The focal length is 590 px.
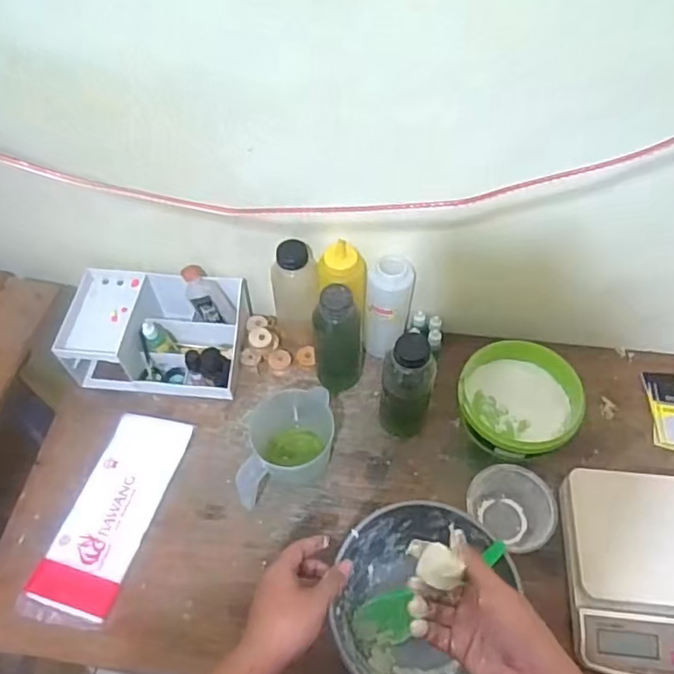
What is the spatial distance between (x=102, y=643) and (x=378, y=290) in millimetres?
528

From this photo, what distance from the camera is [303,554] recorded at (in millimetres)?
609

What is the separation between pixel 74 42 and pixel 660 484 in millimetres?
809

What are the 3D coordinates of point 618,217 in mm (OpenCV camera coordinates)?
(343, -145, 722)

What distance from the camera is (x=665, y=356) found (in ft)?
2.846

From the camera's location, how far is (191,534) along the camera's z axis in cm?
72.4

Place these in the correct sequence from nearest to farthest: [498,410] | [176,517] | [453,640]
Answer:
[453,640] → [176,517] → [498,410]

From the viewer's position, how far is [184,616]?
2.247 feet

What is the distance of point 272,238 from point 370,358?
0.222m

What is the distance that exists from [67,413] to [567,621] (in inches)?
27.26

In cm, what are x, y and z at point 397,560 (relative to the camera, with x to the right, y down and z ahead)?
(7.3, 26.7, 70.8)

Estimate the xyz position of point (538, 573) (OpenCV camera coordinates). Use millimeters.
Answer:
(241, 282, 707)

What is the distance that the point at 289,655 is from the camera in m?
0.508

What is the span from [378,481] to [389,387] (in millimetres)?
142

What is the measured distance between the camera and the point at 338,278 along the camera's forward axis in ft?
2.461

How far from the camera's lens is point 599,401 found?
2.700 feet

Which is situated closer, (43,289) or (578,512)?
(578,512)

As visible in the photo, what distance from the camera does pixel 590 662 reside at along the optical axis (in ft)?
2.074

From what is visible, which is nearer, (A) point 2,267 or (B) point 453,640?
(B) point 453,640

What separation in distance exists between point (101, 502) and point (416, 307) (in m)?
0.493

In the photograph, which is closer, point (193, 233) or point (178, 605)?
point (178, 605)

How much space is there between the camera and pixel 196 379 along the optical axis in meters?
0.848

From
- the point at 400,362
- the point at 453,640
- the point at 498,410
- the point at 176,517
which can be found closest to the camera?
the point at 453,640
